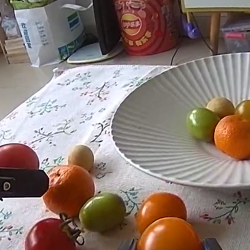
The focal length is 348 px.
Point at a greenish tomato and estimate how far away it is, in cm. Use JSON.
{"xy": [103, 212], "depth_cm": 24.0}
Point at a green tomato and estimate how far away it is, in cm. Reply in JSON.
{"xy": [202, 124], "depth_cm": 29.1}
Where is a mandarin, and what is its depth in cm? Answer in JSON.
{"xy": [237, 137], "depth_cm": 25.9}
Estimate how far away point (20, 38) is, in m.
1.604
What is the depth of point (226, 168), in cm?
24.8
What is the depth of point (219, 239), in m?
0.227
